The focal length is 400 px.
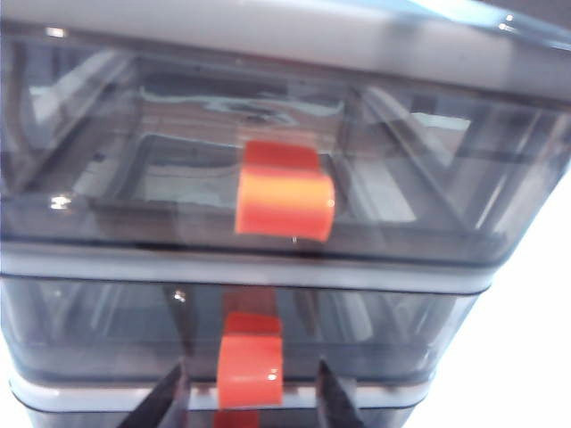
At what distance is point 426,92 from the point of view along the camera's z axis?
72mm

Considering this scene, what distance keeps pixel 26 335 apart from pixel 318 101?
0.294 feet

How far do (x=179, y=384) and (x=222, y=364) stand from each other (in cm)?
1.0

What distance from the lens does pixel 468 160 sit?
0.270 ft

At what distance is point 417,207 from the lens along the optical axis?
88 mm

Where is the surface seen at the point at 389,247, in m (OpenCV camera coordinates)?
(0.022, 0.007, 0.092)

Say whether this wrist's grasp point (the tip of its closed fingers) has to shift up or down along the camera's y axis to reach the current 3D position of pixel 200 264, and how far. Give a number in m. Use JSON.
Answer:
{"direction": "up", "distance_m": 0.027}

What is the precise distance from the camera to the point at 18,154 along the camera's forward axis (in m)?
0.072

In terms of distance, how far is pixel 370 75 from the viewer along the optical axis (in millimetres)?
69

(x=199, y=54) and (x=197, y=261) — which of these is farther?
(x=197, y=261)

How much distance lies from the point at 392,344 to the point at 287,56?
8.3 cm

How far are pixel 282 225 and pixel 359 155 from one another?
0.078ft

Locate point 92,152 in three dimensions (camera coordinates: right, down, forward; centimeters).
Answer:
(-3.6, -1.1, 7.3)

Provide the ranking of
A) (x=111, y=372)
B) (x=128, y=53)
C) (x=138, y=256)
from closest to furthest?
(x=128, y=53), (x=138, y=256), (x=111, y=372)

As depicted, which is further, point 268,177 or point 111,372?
point 111,372

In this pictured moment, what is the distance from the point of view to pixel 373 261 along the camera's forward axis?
93 millimetres

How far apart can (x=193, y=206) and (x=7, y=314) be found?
0.179ft

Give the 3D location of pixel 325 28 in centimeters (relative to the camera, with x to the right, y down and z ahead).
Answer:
(0.5, -2.9, 6.3)

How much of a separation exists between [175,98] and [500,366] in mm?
216

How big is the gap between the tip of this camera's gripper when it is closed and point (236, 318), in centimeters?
1.4

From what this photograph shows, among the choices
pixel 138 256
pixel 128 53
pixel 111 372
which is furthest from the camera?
pixel 111 372

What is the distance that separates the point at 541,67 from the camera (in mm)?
70

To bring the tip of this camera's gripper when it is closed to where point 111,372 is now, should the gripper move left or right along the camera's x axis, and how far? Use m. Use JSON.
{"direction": "left", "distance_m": 0.039}

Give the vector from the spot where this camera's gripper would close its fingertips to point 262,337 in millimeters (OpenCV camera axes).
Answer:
(2, -8, 3)

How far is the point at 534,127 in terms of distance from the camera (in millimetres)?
78

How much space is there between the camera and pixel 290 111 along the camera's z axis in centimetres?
7.2
